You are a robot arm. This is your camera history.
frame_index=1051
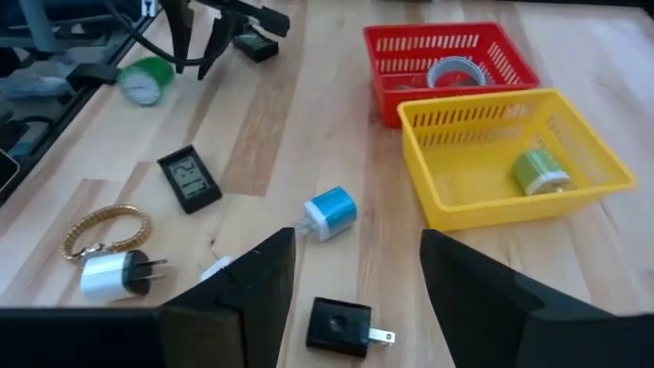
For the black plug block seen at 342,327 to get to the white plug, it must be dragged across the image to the left.
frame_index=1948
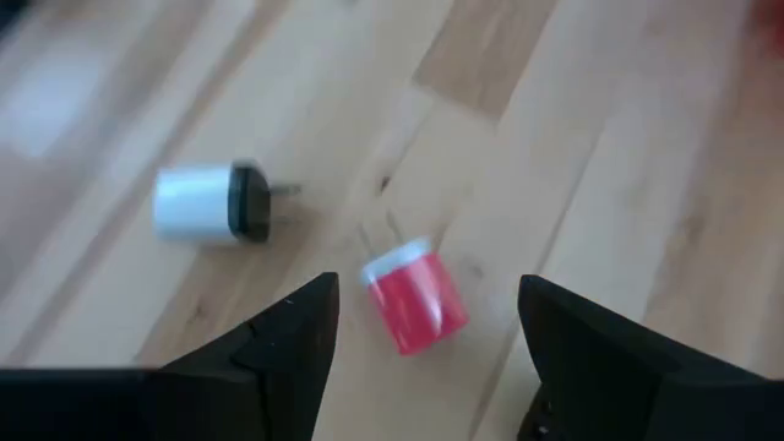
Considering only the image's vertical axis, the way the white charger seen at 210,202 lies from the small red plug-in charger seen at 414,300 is up.
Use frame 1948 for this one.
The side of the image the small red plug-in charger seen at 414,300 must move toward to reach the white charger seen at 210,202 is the left.
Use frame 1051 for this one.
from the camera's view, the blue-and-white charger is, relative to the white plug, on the right.
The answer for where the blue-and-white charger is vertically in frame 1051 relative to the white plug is up.
